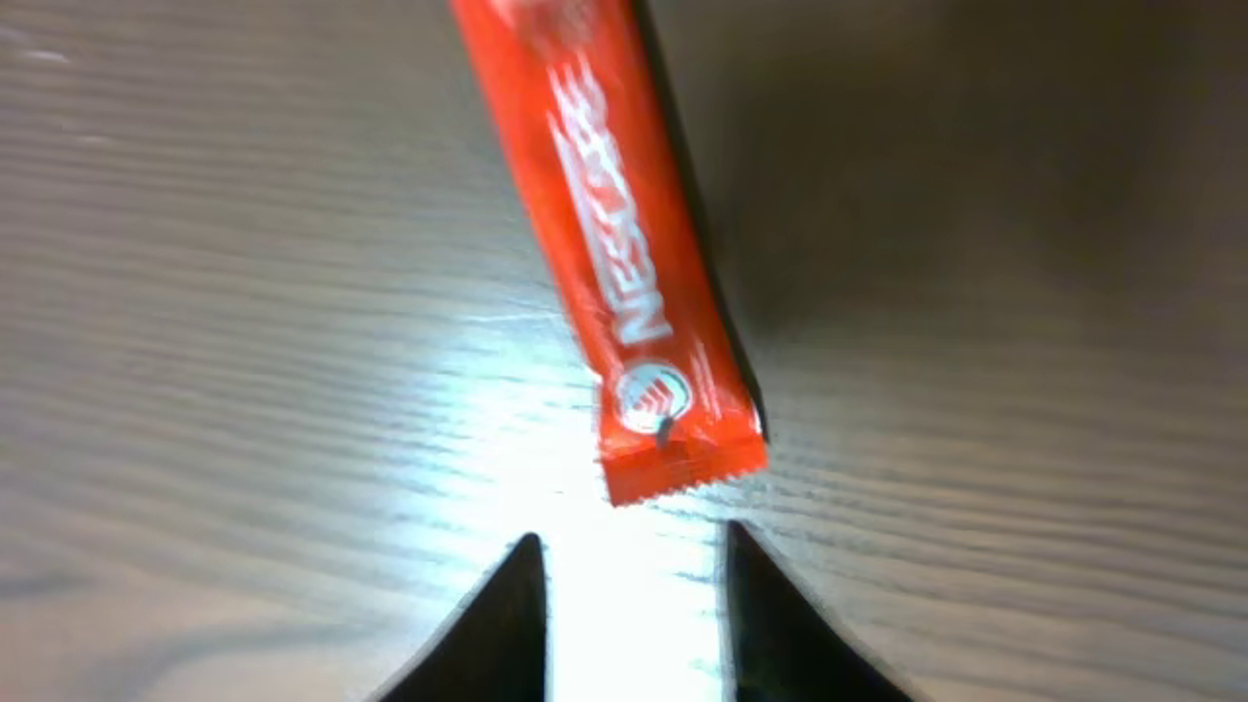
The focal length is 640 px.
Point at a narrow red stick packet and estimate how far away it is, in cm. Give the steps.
Pixel: (556, 49)
Edge pixels: (547, 254), (690, 208)
Span in pixels = √((690 - 547)² + (254 - 208)²) = 150 px
Actual span ≈ 2.7 cm
Distance = focal length × actual span / span in pixels = 640 × 2.7 / 150 = 11.5 cm
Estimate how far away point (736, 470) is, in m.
0.120
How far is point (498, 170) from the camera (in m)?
0.126
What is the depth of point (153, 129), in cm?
13.2
